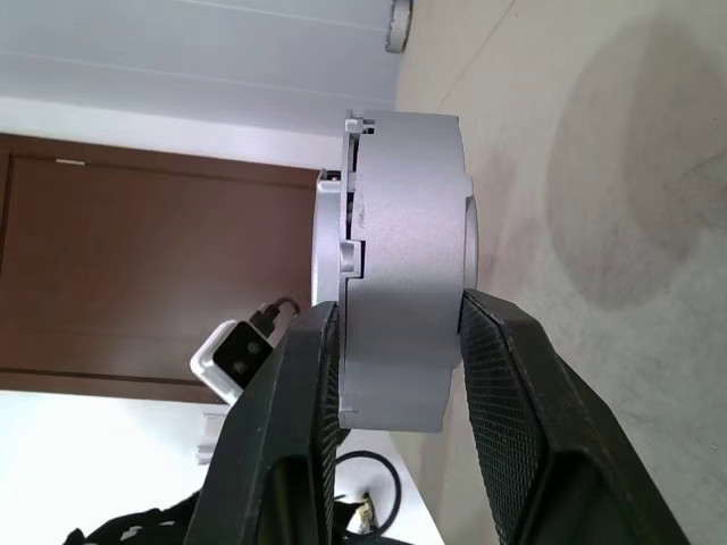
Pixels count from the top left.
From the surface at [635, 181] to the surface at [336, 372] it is six inches.
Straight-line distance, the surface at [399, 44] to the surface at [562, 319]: twenty-nine inches.
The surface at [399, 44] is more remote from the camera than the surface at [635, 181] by twenty-five inches.
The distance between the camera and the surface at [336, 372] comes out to three inches.
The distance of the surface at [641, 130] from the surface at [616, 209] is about one inch.
